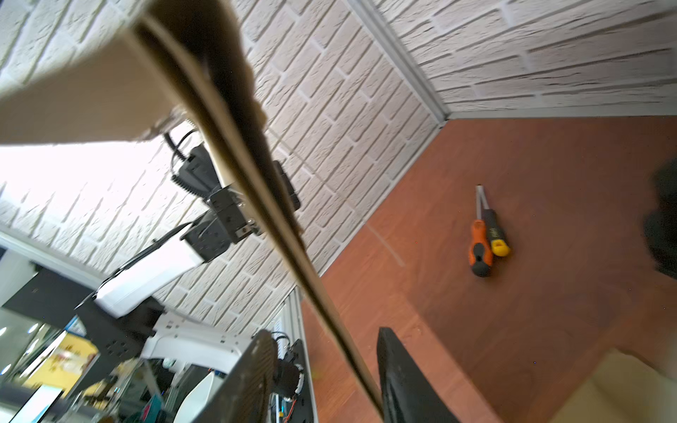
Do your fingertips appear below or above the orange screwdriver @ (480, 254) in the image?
The fingertips appear below the orange screwdriver @ (480, 254) in the image.
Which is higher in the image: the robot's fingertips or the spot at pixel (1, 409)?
In the image, the robot's fingertips appear higher than the spot at pixel (1, 409).
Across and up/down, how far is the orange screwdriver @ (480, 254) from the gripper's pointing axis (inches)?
Shift 9.3 inches right and 5.4 inches down.
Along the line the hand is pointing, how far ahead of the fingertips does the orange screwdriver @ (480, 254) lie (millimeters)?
About 239 millimeters, forward only.
